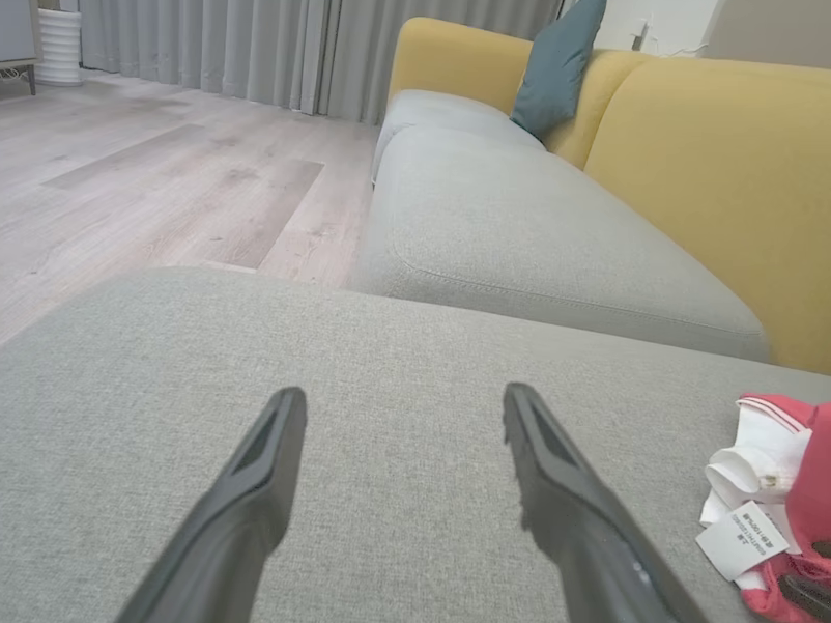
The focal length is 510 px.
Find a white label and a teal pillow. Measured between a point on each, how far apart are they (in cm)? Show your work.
White label: at (744, 540), depth: about 23.7 cm
Teal pillow: at (564, 43), depth: about 169.9 cm
Gap across the image: about 122.3 cm
Depth gap = 169.9 - 23.7 = 146.2 cm
Straight-line distance = sqrt(gap across the image^2 + depth gap^2) = sqrt(122.3^2 + 146.2^2) = 190.6 cm
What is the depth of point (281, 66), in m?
3.289
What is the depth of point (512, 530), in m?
0.240
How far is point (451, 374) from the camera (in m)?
0.344
